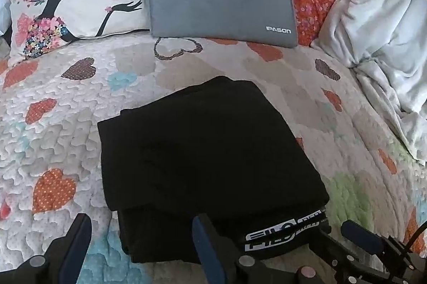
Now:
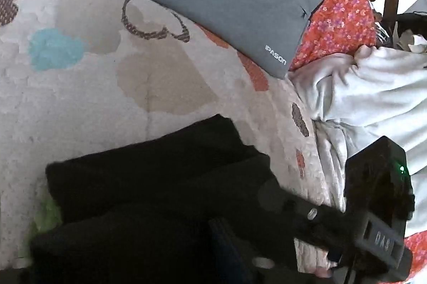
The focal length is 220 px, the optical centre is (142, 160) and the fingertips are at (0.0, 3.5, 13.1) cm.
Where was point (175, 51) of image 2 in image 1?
[191, 59]
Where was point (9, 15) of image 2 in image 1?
[92, 72]
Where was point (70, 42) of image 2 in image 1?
[128, 75]
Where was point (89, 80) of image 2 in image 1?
[141, 87]
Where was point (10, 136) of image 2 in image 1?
[106, 114]
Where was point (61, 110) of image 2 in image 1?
[129, 100]
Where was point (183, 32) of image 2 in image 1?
[196, 47]
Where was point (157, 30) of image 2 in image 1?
[176, 52]
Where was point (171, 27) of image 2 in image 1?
[187, 48]
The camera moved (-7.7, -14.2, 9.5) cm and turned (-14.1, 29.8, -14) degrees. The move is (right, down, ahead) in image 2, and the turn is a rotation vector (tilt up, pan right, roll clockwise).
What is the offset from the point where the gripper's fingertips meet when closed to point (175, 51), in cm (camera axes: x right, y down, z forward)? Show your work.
Same point in image 1: (191, 59)
Lens distortion: too large to triangulate
Depth ~ 23.1 cm
Right of the camera ~ 3.8 cm
Down from the camera ~ -12.6 cm
Offset = (right, down, depth) - fingertips = (3.8, -12.6, 23.1) - (0.0, 3.5, 13.1) = (3.8, -16.1, 10.0) cm
Between the fingers? no
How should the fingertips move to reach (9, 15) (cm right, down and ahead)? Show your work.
Same point in image 1: (92, 72)
Lens distortion: too large to triangulate
Depth ~ 14.9 cm
Right of the camera ~ -12.9 cm
Down from the camera ~ -14.1 cm
Offset = (right, down, depth) - fingertips = (-12.9, -14.1, 14.9) - (0.0, 3.5, 13.1) = (-12.9, -17.6, 1.8) cm
Between the fingers? no
